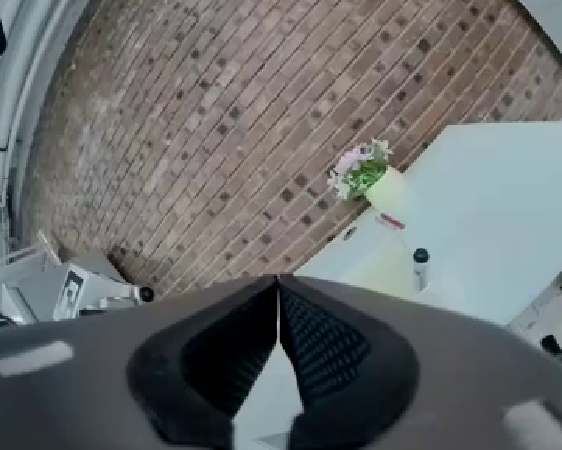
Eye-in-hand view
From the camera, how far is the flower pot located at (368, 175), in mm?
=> That's 618 mm.
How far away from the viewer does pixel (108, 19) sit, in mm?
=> Its depth is about 705 mm.
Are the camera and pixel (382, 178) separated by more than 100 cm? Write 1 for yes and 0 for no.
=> 0
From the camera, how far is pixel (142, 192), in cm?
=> I'd estimate 98.7 cm.
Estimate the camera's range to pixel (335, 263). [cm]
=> Depth: 68.0 cm.
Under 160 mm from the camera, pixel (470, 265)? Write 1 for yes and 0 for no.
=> 0
